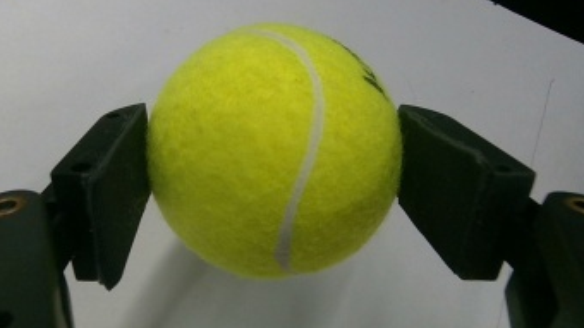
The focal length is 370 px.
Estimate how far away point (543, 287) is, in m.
0.065
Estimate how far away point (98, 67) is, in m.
0.192
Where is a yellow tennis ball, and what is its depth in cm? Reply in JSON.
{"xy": [273, 146], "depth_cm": 6.6}
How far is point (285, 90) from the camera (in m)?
0.068
